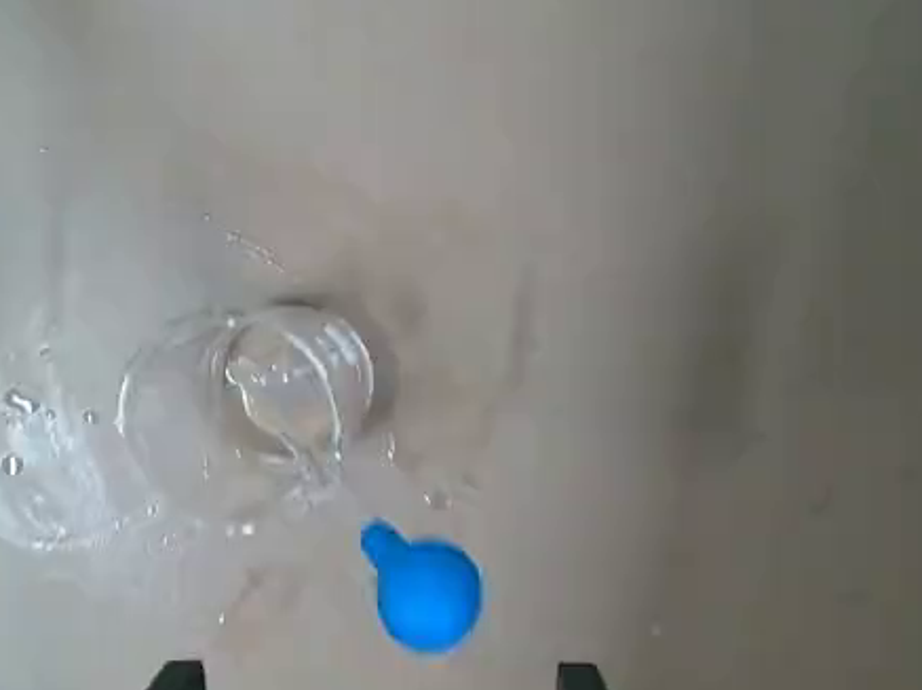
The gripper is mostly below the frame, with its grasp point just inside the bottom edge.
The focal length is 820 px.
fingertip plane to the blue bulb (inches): 3.6
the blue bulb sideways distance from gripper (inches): right 0.3
